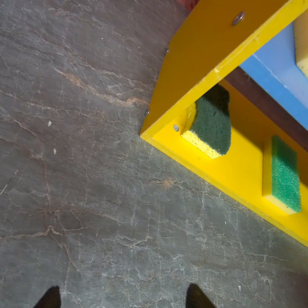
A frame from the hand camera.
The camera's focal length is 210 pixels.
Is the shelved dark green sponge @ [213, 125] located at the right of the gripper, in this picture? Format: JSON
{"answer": true}
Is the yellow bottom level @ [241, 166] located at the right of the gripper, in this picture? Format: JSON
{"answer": true}
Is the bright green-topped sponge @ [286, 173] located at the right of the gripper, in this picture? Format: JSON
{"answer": true}
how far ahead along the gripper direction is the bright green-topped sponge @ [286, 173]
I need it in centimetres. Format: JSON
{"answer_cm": 25.5}
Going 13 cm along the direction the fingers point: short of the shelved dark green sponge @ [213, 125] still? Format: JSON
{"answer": true}
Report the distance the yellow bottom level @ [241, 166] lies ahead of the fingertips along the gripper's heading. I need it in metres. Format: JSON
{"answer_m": 0.243}
